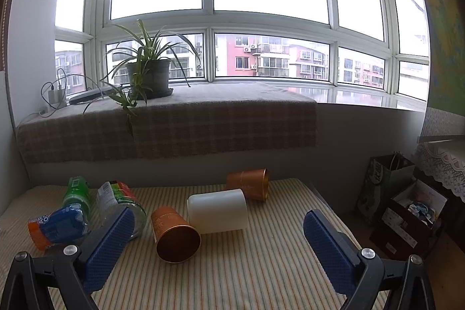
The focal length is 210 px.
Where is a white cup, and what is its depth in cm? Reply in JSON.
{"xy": [218, 211], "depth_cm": 32.0}
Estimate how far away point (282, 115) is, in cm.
50.7
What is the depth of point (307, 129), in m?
0.524
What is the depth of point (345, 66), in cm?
126.3
